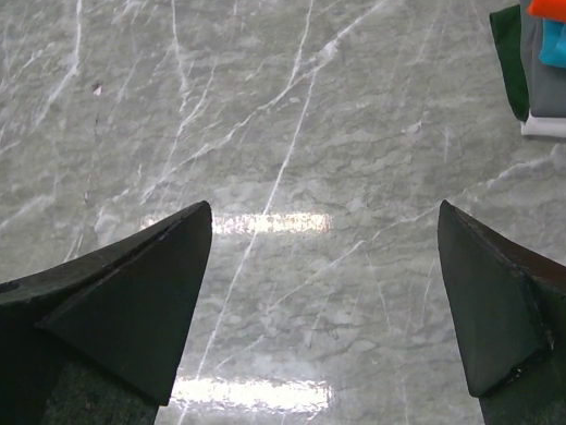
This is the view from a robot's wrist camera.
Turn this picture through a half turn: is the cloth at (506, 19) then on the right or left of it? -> left
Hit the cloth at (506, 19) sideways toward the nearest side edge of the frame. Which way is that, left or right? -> right
